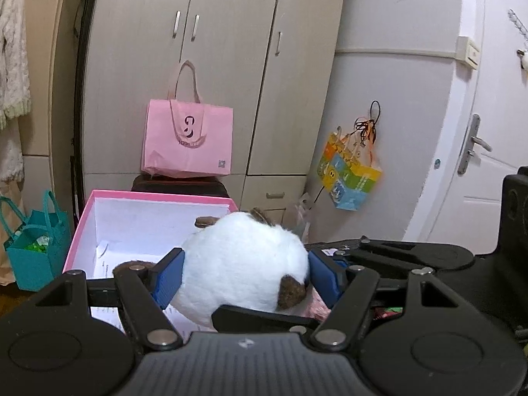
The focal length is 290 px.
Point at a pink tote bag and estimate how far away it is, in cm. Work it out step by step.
Location: (188, 137)
Opposite edges: (147, 116), (232, 122)
Size in the image = √((232 - 147)² + (122 - 116)²) = 85 px
True size ≈ 30.9 cm
Distance from the camera = focal length × true size / size in the image = 290 × 30.9 / 85 = 105.4 cm
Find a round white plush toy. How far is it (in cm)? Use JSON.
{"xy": [248, 262], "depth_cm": 13.5}
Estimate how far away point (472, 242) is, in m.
1.011
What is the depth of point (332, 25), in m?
1.124
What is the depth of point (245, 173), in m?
1.278
